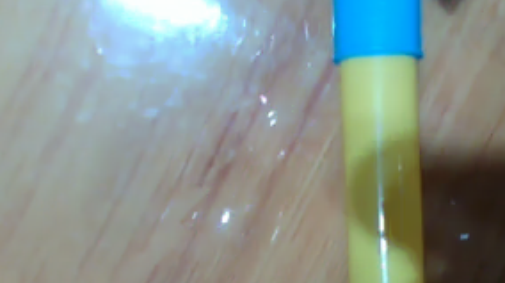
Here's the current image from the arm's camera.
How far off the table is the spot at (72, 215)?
0.0 cm
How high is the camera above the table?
25.7 cm
